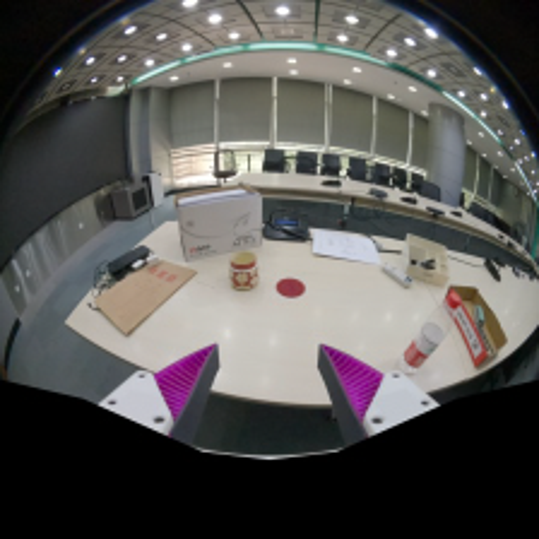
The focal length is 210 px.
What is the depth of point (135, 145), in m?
3.147
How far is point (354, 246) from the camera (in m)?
0.880
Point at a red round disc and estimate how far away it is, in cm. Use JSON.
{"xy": [292, 287], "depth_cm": 65.6}
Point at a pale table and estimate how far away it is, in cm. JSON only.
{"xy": [265, 326], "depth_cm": 52.3}
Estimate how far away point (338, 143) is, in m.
4.441
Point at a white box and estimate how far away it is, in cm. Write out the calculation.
Position in the image: (217, 224)
Edge pixels: (178, 230), (262, 216)
Size in the image = √((262 − 178)² + (230 − 216)²) = 85 px
Real size ≈ 31.4 cm
Depth = focal length × real size ÷ size in the image = 210 × 31.4 ÷ 85 = 77.6 cm
